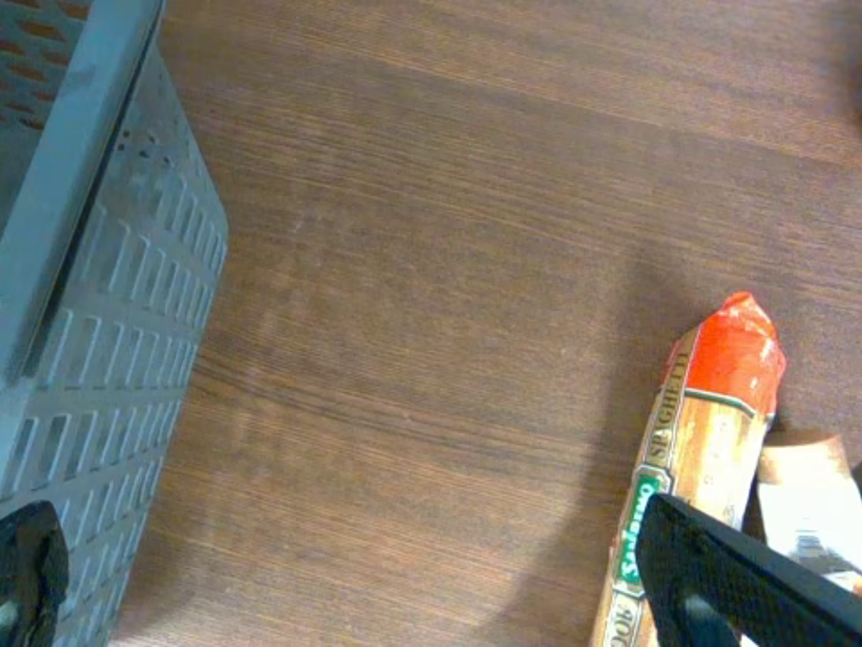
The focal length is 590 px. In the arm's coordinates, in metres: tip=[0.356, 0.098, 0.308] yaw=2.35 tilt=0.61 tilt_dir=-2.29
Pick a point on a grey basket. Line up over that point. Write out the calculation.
Grey basket: pixel (4, 252)
Where the gripper would land: (379, 443)
Gap right in the image ≈ -0.089 m
Gap up in the image ≈ 0.058 m
Image right, in the arm's axes = (cos(yaw), sin(yaw)) = (cos(2.35), sin(2.35)) = (-0.703, 0.711)
Image up, in the arm's axes = (-sin(yaw), cos(yaw)) = (-0.711, -0.703)
Move = gap right × image right + gap up × image up = -0.089 × (-0.703, 0.711) + 0.058 × (-0.711, -0.703) = (0.021, -0.104) m
New position = tip + move = (0.356, 0.098) + (0.021, -0.104) = (0.377, -0.006) m
Length of the move = √(0.021² + (-0.104)²) = 0.106 m
Lined up before moving (within 0.02 m)? 0.106 ≥ 0.02, so no
